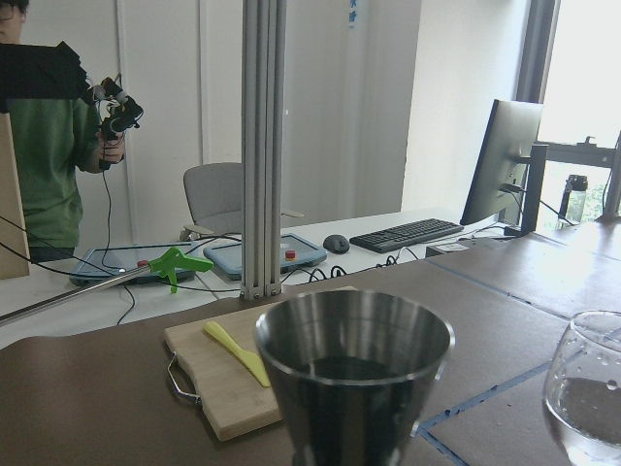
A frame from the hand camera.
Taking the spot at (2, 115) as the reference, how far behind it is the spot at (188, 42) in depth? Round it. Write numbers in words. one hundred forty centimetres
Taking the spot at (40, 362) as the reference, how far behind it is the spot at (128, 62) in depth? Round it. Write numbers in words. one hundred seventy-three centimetres
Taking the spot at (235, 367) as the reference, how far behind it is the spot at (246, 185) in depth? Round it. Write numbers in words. sixteen centimetres
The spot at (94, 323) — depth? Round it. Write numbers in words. eighty-nine centimetres
